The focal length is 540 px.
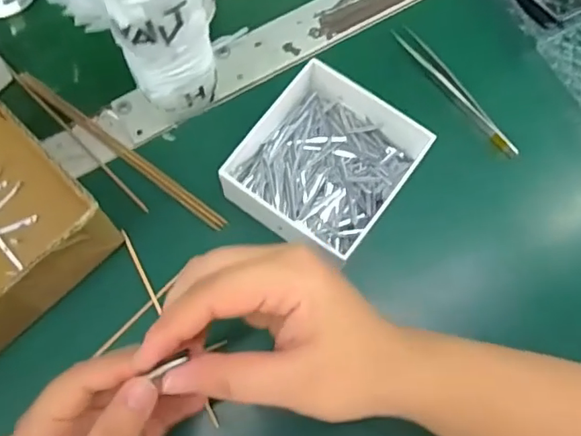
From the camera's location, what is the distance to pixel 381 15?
0.425 metres

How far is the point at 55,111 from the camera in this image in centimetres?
39.4

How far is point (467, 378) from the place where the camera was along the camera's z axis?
10.67 inches

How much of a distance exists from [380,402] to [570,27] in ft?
1.107

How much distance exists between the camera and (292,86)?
0.368m

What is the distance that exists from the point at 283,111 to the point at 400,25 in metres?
0.124

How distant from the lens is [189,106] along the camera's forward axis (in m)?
0.379

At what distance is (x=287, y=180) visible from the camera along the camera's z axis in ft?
1.216

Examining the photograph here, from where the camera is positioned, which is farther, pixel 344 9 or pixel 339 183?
pixel 344 9

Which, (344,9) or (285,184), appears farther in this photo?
(344,9)

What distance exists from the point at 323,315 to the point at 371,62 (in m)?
0.252

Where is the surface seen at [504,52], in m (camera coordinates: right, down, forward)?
(0.157, -0.122, 0.415)

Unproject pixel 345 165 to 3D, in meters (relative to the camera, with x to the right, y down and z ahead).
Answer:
(0.037, -0.035, 0.373)

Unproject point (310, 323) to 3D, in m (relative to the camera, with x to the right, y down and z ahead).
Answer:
(0.008, 0.043, 0.219)

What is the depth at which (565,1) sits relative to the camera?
435mm

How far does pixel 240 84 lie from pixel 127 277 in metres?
0.165

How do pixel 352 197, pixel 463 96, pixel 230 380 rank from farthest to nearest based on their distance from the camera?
pixel 463 96 > pixel 352 197 > pixel 230 380

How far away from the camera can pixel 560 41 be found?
16.57 inches

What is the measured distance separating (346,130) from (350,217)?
0.208 ft

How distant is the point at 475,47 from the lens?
0.418 meters

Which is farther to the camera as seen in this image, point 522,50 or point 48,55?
point 48,55

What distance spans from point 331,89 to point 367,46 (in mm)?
65

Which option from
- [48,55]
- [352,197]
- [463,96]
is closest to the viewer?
[352,197]
